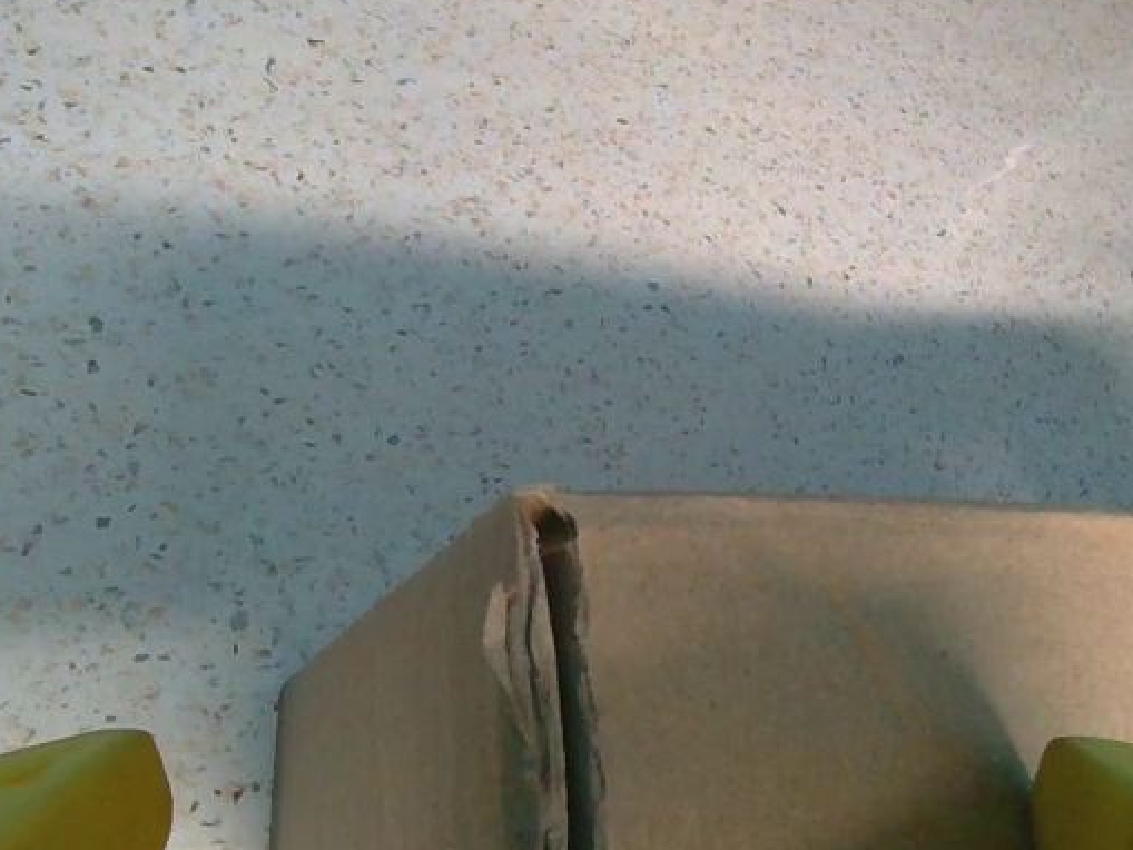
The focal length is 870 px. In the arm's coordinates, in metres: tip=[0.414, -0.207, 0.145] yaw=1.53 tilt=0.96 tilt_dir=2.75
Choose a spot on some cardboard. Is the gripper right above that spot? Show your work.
Cardboard: pixel (653, 746)
Where the gripper would land: (592, 784)
Offset right in the picture ≈ -0.004 m
Offset up in the picture ≈ 0.002 m
Picture right, in the arm's axes = (cos(yaw), sin(yaw)) = (cos(1.53), sin(1.53)) = (0.041, 0.999)
Picture up, in the arm's axes = (-sin(yaw), cos(yaw)) = (-0.999, 0.041)
Move = offset right × picture right + offset up × picture up = -0.004 × (0.041, 0.999) + 0.002 × (-0.999, 0.041) = (-0.002, -0.004) m
Target = tip + move = (0.414, -0.207) + (-0.002, -0.004) = (0.412, -0.211) m
Length of the move = √((-0.002)² + (-0.004)²) = 0.004 m
Lined up (within 0.02 m)? 0.004 < 0.02, so yes
